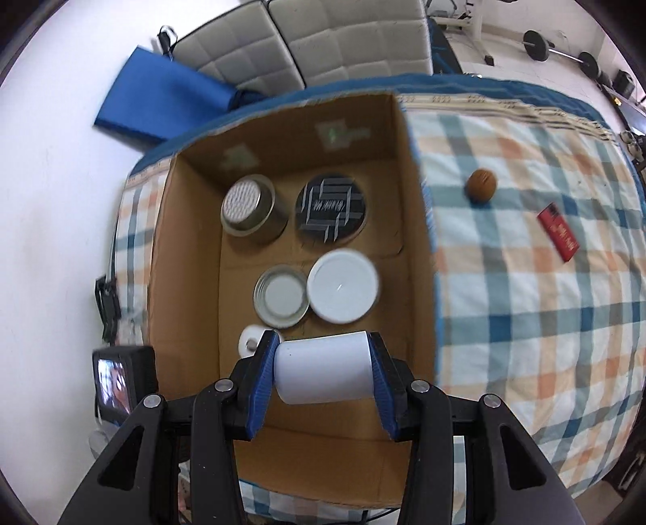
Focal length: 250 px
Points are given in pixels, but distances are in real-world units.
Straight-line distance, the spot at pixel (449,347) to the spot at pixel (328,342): 19 centimeters.
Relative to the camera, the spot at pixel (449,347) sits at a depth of 23 centimeters.
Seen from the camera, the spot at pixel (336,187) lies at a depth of 25 centimeters.
